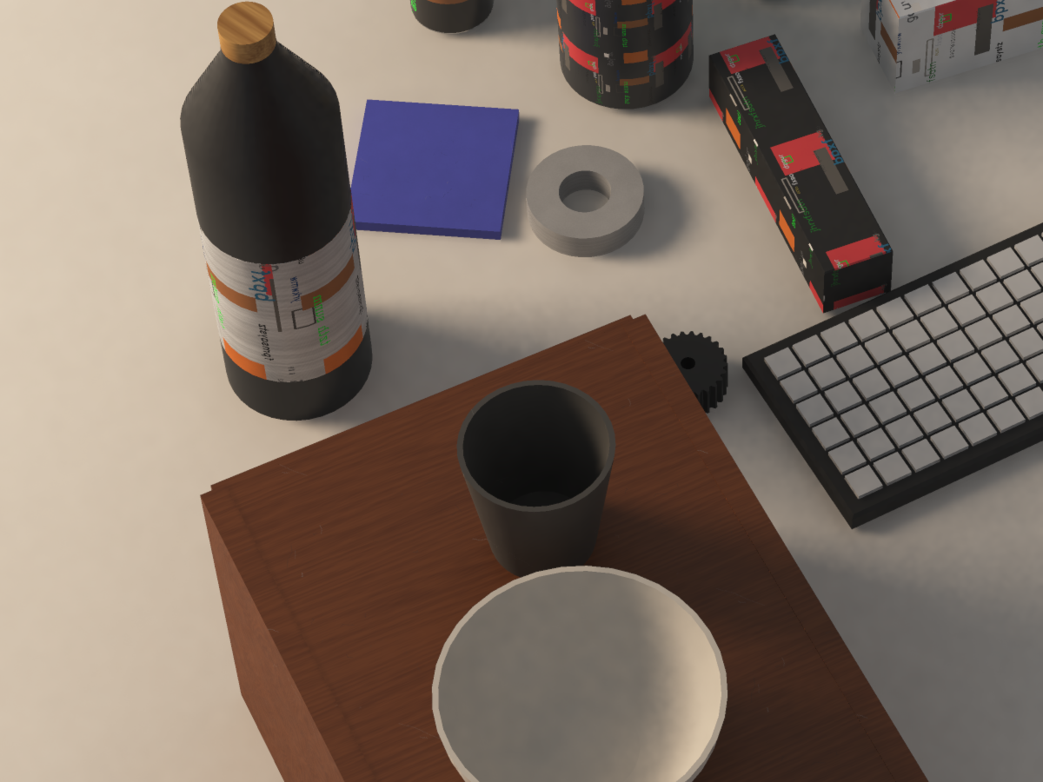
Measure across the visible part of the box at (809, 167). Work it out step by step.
Actual size ≈ 5.6 cm
Opposite edges: (760, 193), (839, 152)
Size in the image = √((839 - 760)² + (193 - 152)²) = 89 px
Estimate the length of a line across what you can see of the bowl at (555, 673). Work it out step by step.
Actual size ≈ 14.1 cm
Opposite edges: (435, 673), (726, 673)
Size in the image = 726 - 435 = 291 px
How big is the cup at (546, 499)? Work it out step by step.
Actual size ≈ 9.6 cm
Opposite edges: (524, 381), (559, 567)
Size in the image = √((559 - 524)² + (567 - 381)²) = 189 px
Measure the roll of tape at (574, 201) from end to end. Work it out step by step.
Actual size ≈ 7.1 cm
Opposite edges: (527, 201), (643, 201)
Size in the image = 643 - 527 = 116 px
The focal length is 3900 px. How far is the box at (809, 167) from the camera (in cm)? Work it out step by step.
Distance from the camera = focal length · actual size / size in the image = 3900 · 5.6 / 89 = 245.4 cm
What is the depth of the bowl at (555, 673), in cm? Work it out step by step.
Distance from the camera = focal length · actual size / size in the image = 3900 · 14.1 / 291 = 189.0 cm
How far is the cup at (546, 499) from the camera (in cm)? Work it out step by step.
Distance from the camera = focal length · actual size / size in the image = 3900 · 9.6 / 189 = 198.1 cm
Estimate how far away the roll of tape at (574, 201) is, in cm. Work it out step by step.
Distance from the camera = focal length · actual size / size in the image = 3900 · 7.1 / 116 = 238.7 cm
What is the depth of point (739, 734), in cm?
193.4
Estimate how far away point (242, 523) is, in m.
2.018
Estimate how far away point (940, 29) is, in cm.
238.6
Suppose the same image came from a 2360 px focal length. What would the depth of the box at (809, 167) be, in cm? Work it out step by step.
Distance from the camera = focal length · actual size / size in the image = 2360 · 5.6 / 89 = 148.5 cm
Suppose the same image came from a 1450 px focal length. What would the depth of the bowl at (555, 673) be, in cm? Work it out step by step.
Distance from the camera = focal length · actual size / size in the image = 1450 · 14.1 / 291 = 70.3 cm
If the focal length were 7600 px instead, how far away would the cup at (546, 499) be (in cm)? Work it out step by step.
Distance from the camera = focal length · actual size / size in the image = 7600 · 9.6 / 189 = 386.0 cm
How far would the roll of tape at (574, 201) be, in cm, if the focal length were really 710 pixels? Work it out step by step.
Distance from the camera = focal length · actual size / size in the image = 710 · 7.1 / 116 = 43.5 cm
